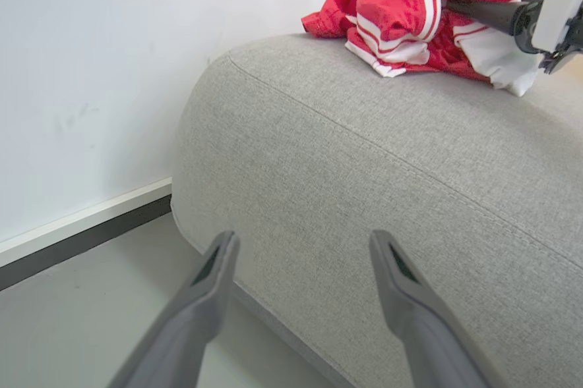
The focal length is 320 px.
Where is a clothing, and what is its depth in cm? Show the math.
Pixel: (408, 35)
Opposite edges: (305, 29), (494, 29)
Size in the image = 494 − 305 = 189 px
Physical size ≈ 18.6 cm
Depth = focal length × physical size / size in the image = 320 × 18.6 / 189 = 31.5 cm
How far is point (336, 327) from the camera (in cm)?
30.8
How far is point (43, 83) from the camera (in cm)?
32.6
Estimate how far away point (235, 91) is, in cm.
30.4
